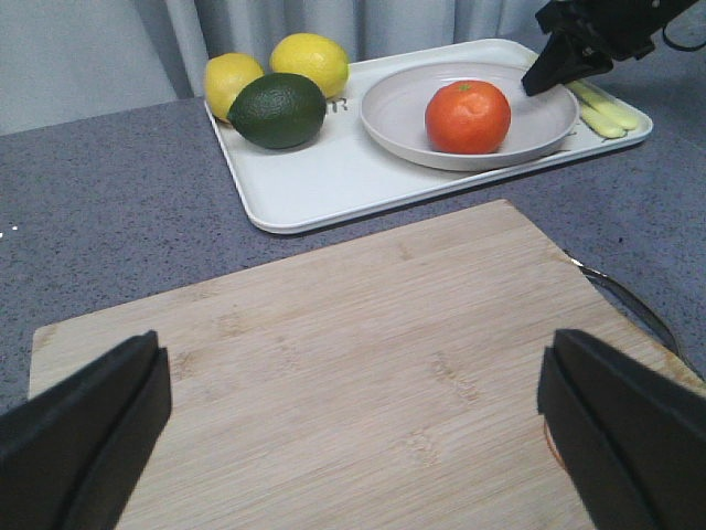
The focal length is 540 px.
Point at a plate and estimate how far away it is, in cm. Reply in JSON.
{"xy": [393, 105], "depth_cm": 55.7}
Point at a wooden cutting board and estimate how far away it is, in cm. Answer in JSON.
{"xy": [354, 378], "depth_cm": 29.1}
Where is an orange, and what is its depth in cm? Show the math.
Location: (467, 116)
Edge pixels: (425, 117), (510, 117)
Size in pixels = 510 - 425 = 85 px
Actual size ≈ 6.8 cm
Distance from the camera = focal length × actual size / size in pixels = 540 × 6.8 / 85 = 43.2 cm
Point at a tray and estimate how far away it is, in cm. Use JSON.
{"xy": [342, 177], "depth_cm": 46.4}
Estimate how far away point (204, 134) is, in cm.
53.8
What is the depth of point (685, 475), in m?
0.070
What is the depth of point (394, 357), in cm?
30.0
